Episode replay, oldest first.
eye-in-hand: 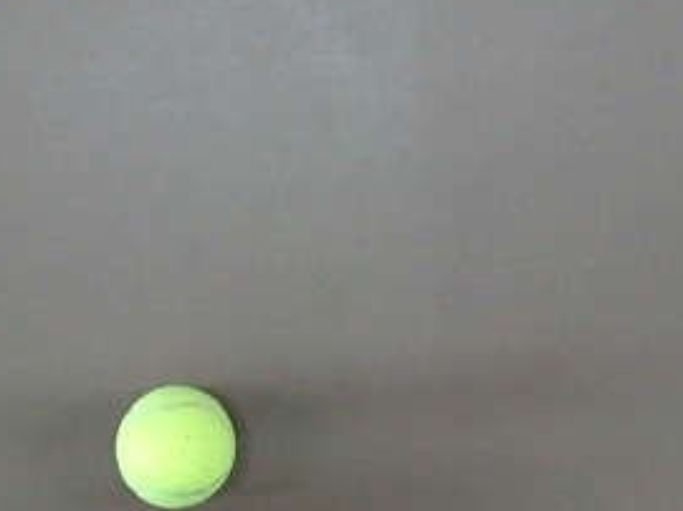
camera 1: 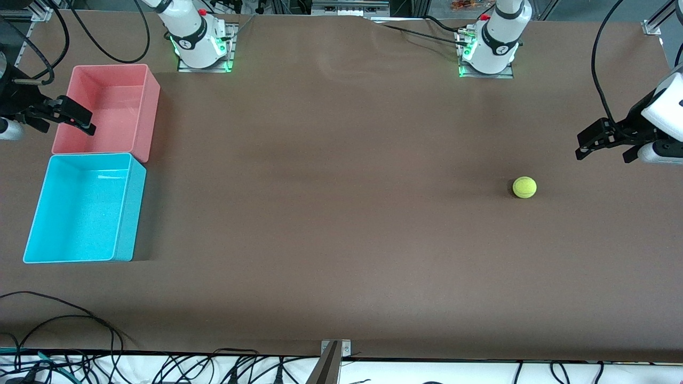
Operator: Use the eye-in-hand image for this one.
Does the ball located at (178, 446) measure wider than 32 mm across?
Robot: Yes
